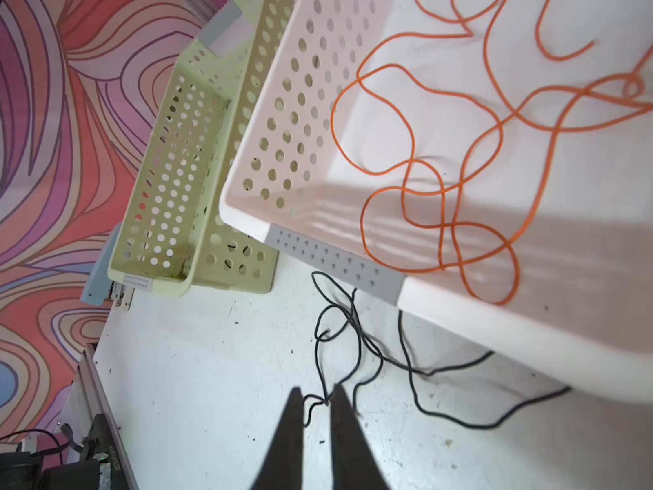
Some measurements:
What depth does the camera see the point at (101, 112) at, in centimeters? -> The z-distance from the camera to the point at (101, 112) is 50.8 centimetres.
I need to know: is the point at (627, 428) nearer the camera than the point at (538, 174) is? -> yes
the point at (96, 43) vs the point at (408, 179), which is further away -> Depth comparison of the point at (96, 43) and the point at (408, 179): the farther is the point at (96, 43).
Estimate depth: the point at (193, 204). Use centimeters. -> In this image, the depth of the point at (193, 204) is roughly 38.5 centimetres.
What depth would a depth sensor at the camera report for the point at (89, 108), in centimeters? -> The picture puts the point at (89, 108) at a depth of 49.5 centimetres.
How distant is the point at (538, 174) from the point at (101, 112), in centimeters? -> The point at (101, 112) and the point at (538, 174) are 68.7 centimetres apart.
